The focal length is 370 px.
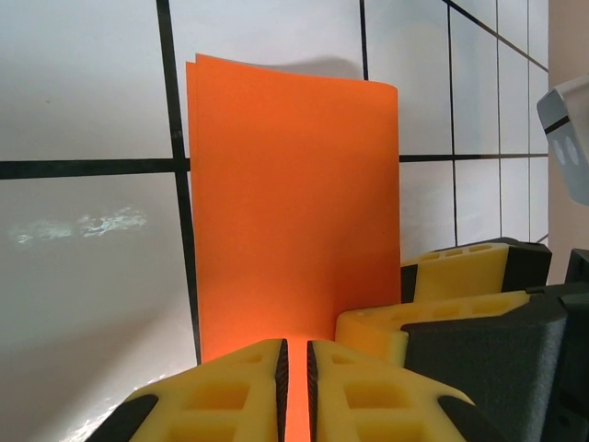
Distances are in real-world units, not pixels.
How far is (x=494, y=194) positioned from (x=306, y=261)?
0.244m

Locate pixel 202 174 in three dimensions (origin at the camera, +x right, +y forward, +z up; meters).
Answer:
(-0.028, 0.111, 0.015)

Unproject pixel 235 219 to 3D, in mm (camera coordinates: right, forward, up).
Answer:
(-19, 118, 1)

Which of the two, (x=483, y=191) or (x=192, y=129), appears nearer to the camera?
(x=192, y=129)

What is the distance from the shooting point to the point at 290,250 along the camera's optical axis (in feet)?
0.426

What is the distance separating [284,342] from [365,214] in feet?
0.215

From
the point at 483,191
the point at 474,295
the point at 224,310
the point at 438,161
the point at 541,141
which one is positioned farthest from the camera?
the point at 541,141

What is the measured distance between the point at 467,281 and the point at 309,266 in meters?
0.081

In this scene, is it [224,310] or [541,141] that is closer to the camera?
[224,310]

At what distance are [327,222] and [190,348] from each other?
0.063 m

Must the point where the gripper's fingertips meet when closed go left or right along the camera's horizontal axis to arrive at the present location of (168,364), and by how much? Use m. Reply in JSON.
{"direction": "left", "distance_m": 0.038}

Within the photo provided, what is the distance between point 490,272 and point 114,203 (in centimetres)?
15.2

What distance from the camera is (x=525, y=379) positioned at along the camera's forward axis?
8.8cm

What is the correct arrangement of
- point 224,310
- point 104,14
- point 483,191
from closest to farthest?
point 104,14
point 224,310
point 483,191

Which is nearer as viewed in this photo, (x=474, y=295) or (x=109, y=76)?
(x=109, y=76)

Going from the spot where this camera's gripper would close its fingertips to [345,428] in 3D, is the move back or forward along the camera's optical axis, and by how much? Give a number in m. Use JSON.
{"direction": "back", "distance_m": 0.038}

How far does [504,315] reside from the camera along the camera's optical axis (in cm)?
9.4

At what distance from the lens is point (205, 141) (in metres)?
0.112

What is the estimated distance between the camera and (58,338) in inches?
3.41

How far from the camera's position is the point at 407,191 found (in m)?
0.202

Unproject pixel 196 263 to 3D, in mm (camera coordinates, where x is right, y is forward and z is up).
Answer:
(-30, 112, -12)

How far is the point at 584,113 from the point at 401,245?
4.19 inches

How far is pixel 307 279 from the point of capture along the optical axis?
133 mm

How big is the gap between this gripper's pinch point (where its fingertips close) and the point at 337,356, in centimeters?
1.7

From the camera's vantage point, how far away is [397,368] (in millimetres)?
73

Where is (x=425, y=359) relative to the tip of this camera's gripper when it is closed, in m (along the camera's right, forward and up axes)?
(0.035, 0.005, -0.003)

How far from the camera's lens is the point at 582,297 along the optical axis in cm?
9.0
